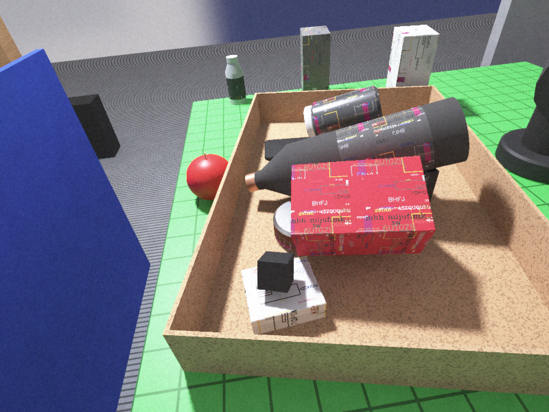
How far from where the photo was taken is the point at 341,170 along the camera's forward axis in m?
0.373

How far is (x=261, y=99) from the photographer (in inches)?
29.49

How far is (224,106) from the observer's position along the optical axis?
2.938ft

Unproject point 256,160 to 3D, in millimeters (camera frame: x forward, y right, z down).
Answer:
(647, -37, -93)

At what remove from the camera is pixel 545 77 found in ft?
1.509

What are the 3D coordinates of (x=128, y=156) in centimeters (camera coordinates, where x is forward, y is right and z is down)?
(212.4, -98.0, -33.4)

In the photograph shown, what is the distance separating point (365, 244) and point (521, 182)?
363 millimetres

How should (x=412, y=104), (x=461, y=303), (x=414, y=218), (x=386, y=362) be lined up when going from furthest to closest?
(x=412, y=104)
(x=461, y=303)
(x=414, y=218)
(x=386, y=362)

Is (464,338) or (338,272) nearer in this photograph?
(464,338)

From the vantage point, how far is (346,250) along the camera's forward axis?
383 mm

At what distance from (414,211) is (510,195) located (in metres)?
0.187

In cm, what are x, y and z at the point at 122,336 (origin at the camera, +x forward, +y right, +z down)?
(102.3, -49.2, 42.3)

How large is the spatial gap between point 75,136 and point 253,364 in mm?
890

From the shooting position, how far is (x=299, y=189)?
0.372 m

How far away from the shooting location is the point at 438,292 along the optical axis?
379 mm

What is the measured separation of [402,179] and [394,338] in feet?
0.567

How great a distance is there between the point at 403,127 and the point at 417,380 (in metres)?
0.290

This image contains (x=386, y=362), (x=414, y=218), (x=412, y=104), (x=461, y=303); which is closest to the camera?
(x=386, y=362)

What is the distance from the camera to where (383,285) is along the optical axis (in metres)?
0.392

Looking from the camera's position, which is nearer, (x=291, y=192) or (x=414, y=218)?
(x=414, y=218)

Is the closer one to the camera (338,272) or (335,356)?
(335,356)

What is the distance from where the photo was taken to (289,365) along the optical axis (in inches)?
11.87

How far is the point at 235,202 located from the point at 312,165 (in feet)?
0.632
